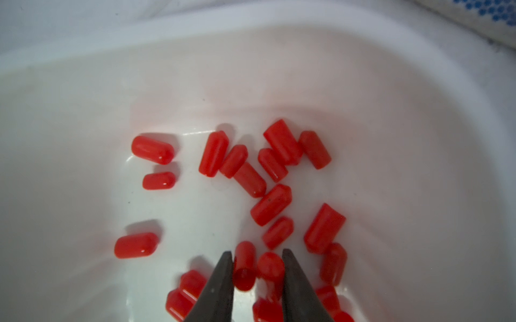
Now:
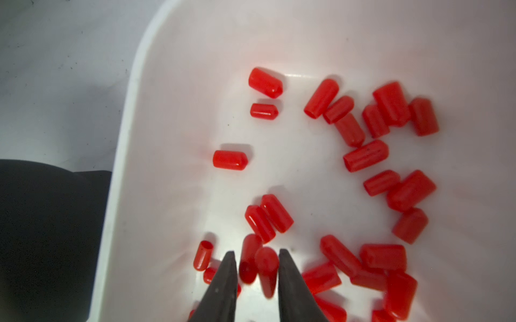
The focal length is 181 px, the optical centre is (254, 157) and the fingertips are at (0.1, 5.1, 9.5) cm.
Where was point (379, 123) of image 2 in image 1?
[275, 166]
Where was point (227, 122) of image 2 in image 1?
[127, 200]
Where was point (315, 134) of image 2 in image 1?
[221, 190]
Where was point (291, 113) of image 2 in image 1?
[191, 173]
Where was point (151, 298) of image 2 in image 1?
out of view
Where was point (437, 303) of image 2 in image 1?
out of view
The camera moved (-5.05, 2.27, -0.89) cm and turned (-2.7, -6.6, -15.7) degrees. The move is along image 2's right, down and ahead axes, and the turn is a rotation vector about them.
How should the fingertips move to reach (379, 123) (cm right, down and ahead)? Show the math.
Same point in image 1: (275, 166)
Lens distortion: small
With the camera's turn undone = (275, 166) rotated by (2.7, 6.6, 15.7) degrees = (294, 166)
Parallax in x = 294 − 379 = -85 px
Pixels from centre = 294 − 254 = 40 px
Depth = (focal length × move right − pixels from centre × move ahead) ÷ parallax = (181 × (-5.05) − 40 × (-0.89)) ÷ (-85) = (-914.05 − (-35.6)) ÷ (-85) = -878.45 ÷ (-85) = 10.3 cm
Right of the camera = (x − centre x) × depth ÷ focal length = (379 − 254) × 10.3 ÷ 181 = 7.1 cm
Down from the camera = (y − centre y) × depth ÷ focal length = (123 − 157) × 10.3 ÷ 181 = -1.9 cm
Offset = (right, down, depth) − fingertips = (7.1, -1.9, 10.3) − (0.1, 5.1, 9.5) = (7.0, -7.0, 0.8) cm
Between the fingers? no
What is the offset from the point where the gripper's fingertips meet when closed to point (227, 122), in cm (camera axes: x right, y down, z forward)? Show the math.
Same point in image 1: (127, 200)
Lens distortion: small
With the camera's turn undone = (127, 200) rotated by (2.7, 6.6, 15.7) degrees = (151, 158)
Parallax in x = 151 − 227 = -76 px
Pixels from centre = 151 − 254 = -103 px
Depth = (focal length × move right − pixels from centre × move ahead) ÷ parallax = (181 × (-5.05) − (-103) × (-0.89)) ÷ (-76) = (-914.05 − 91.67) ÷ (-76) = -1005.72 ÷ (-76) = 13.2 cm
Right of the camera ≈ -2.0 cm
Down from the camera ≈ -2.4 cm
Offset = (right, down, depth) − fingertips = (-2.0, -2.4, 13.2) − (0.1, 5.1, 9.5) = (-2.1, -7.5, 3.7) cm
Between the fingers? no
